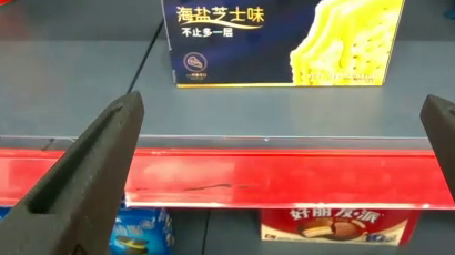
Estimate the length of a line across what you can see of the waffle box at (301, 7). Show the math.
True span ≈ 20.3 cm
Edge pixels: (164, 9), (402, 7)
Span in the image = √((402 − 164)² + (9 − 7)²) = 238 px
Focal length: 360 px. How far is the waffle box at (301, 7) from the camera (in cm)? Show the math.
Distance from the camera = focal length × true span / span in the image = 360 × 20.3 / 238 = 30.7 cm
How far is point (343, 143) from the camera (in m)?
0.292
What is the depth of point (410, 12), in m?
0.463
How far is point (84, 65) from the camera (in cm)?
36.8
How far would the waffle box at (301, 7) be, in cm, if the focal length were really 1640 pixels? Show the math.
Distance from the camera = focal length × true span / span in the image = 1640 × 20.3 / 238 = 139.9 cm
